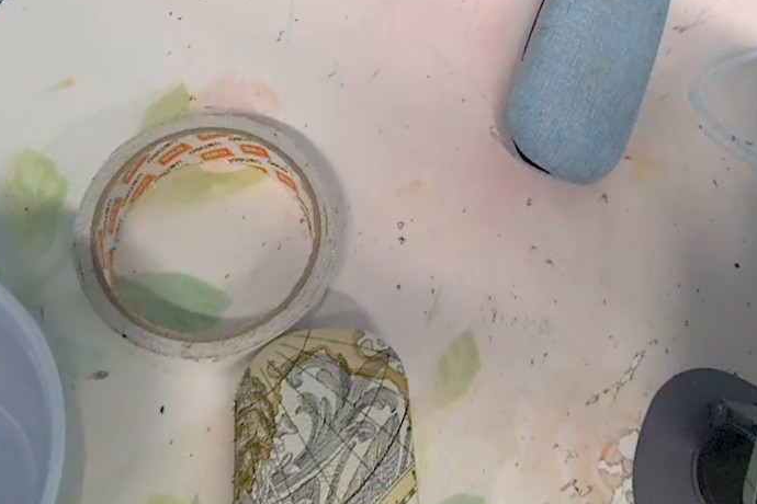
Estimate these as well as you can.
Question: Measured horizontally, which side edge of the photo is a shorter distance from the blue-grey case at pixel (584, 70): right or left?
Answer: right

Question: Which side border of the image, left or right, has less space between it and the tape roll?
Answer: left

